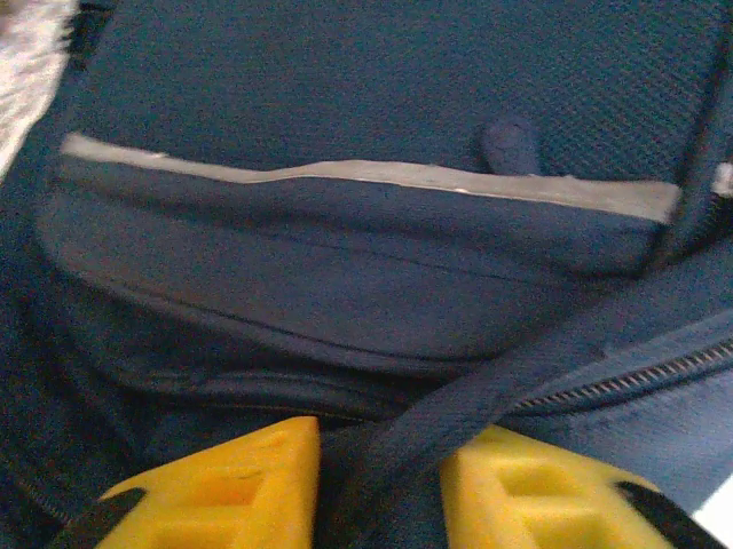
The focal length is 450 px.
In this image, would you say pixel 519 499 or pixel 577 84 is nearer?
pixel 519 499

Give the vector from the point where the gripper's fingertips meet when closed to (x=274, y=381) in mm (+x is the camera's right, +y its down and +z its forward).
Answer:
(-27, -6, 24)

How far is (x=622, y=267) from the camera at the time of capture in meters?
0.09

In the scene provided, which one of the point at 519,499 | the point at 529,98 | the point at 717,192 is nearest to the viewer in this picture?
the point at 519,499

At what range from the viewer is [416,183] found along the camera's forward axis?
11.2cm

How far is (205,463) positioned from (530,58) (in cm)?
11.8

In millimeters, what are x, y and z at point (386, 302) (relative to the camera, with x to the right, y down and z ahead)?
(4, 7, 107)

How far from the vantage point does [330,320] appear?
0.363 ft

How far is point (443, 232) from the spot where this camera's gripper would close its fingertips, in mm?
49

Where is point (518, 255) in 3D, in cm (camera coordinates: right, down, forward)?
(3.3, -0.4, 10.0)

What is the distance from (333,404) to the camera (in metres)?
0.11

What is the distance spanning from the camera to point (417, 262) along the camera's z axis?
0.11m

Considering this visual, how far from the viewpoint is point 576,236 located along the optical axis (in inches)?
3.71

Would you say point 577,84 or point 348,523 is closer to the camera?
point 348,523

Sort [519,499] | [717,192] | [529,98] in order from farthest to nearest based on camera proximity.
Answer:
[529,98]
[717,192]
[519,499]

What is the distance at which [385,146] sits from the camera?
122 mm

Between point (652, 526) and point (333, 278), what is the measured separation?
3.12 inches

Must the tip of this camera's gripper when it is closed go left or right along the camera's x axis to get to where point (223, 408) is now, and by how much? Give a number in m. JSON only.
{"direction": "left", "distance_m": 0.044}

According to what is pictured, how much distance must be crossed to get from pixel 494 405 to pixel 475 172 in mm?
60

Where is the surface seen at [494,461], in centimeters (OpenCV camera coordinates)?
(2.0, 3.0, 7.0)

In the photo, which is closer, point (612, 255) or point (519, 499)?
point (519, 499)

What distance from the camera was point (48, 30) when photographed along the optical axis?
0.30 metres

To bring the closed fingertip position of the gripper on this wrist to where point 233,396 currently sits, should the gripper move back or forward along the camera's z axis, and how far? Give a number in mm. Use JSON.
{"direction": "forward", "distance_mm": 28}

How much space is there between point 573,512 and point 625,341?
29 millimetres

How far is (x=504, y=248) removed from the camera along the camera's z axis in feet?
0.33

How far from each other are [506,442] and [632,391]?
0.03 m
